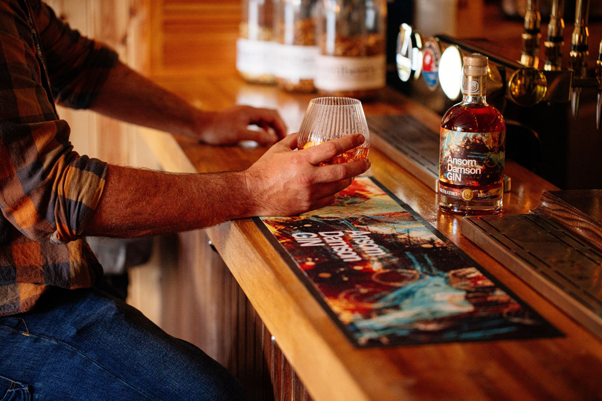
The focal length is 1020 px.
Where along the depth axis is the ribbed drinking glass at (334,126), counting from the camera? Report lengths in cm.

155

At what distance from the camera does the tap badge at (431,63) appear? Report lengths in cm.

193

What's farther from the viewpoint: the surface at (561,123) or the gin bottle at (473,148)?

surface at (561,123)

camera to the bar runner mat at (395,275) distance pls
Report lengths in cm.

134

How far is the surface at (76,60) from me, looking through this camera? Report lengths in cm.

197

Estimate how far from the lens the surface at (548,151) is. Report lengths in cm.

198

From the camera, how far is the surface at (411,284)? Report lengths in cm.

131

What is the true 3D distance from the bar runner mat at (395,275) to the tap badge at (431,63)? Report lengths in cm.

70

